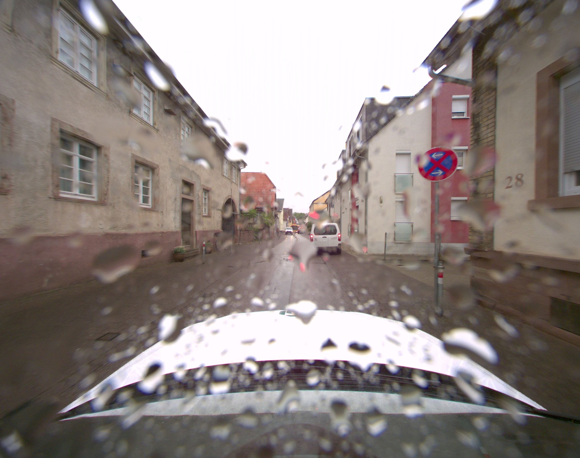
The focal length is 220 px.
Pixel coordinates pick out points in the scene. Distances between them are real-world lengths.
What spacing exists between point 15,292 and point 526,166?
29.8 ft

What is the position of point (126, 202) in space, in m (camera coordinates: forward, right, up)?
(6.59, -5.09, 0.76)

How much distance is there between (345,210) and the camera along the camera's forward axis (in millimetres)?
20696

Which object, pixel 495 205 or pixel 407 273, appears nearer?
pixel 495 205

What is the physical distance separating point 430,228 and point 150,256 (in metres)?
13.9

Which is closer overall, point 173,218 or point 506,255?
point 506,255

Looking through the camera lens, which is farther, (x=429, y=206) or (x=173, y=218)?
(x=429, y=206)

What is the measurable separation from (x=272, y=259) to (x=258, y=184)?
23.4m

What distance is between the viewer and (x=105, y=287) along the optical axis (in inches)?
204

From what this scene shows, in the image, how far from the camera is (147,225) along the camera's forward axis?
7.52 m

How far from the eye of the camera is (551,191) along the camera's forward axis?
316cm

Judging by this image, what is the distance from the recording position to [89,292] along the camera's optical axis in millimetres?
4820

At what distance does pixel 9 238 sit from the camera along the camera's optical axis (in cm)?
390

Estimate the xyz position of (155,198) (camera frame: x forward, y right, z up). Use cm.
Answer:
(800, -512, 105)

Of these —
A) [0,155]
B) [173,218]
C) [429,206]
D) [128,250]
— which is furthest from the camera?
[429,206]

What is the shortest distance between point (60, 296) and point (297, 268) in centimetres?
619

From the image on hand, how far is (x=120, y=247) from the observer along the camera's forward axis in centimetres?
633

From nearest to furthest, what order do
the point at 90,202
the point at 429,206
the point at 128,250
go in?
the point at 90,202 < the point at 128,250 < the point at 429,206

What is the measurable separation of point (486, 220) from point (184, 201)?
11821 mm

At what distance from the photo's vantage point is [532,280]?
3.31 metres

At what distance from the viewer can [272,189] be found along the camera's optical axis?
104 ft

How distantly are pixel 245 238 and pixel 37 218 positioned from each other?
639 inches

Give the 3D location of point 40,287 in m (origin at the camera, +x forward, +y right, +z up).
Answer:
(4.39, -5.13, -1.20)
